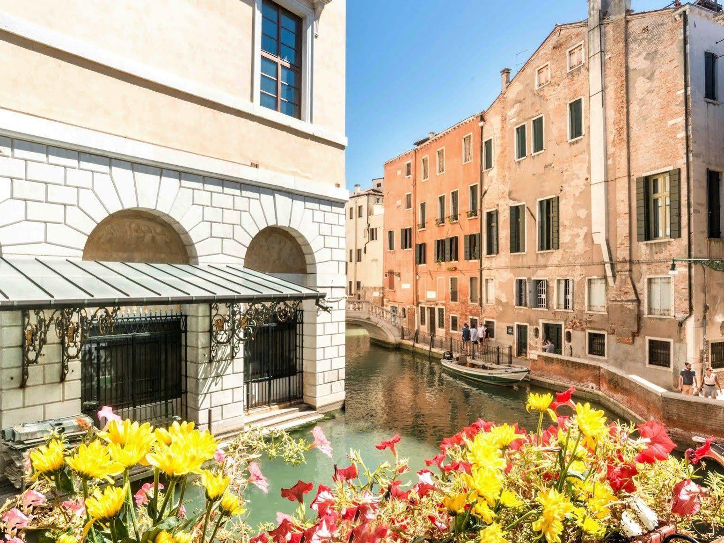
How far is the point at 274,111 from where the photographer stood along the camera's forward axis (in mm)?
9598

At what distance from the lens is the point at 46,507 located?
1.83m

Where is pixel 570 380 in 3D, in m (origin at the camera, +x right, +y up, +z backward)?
(7.28, -3.79, -15.75)

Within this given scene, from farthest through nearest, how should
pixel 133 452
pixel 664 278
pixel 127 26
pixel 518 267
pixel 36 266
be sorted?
pixel 518 267
pixel 664 278
pixel 127 26
pixel 36 266
pixel 133 452

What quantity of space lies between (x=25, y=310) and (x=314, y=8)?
821 centimetres

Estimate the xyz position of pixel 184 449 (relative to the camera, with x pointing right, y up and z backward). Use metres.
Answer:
(-0.42, -0.42, -1.11)

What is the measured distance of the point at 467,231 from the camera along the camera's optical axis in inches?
969

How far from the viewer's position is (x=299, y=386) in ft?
34.4

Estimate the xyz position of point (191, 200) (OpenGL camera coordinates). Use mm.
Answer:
(-2958, 1232, -8320)

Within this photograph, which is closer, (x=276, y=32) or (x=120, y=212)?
(x=120, y=212)

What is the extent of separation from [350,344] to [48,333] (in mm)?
24570

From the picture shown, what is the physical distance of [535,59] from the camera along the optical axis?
20.2 metres

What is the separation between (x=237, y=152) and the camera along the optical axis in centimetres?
901

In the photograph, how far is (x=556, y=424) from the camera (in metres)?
1.95

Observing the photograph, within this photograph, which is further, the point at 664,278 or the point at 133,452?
the point at 664,278

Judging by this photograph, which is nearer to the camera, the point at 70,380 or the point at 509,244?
the point at 70,380

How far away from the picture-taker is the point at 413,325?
2970 cm

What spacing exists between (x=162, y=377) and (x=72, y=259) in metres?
2.50

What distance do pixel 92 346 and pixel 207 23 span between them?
232 inches

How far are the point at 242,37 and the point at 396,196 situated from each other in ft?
77.7

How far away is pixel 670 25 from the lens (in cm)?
1446

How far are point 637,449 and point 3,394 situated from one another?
733cm

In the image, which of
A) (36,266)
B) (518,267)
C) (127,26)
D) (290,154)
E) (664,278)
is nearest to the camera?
(36,266)
